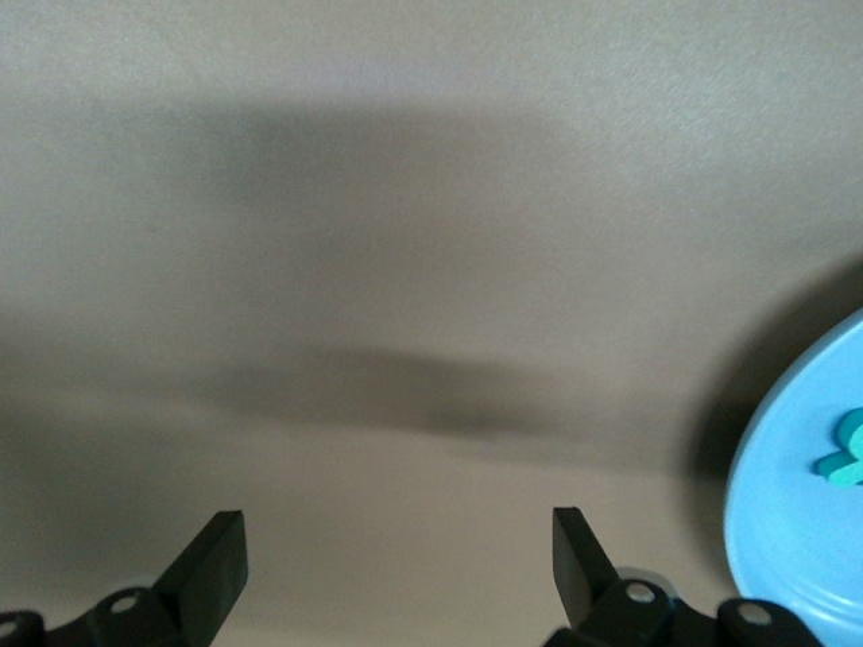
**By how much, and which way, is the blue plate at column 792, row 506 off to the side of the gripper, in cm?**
15.9 cm to the right, more or less.

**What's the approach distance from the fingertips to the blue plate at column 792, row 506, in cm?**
Still 4.6 cm.

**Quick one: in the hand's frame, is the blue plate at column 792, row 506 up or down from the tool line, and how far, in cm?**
It's 2.0 cm down in the gripper's frame.

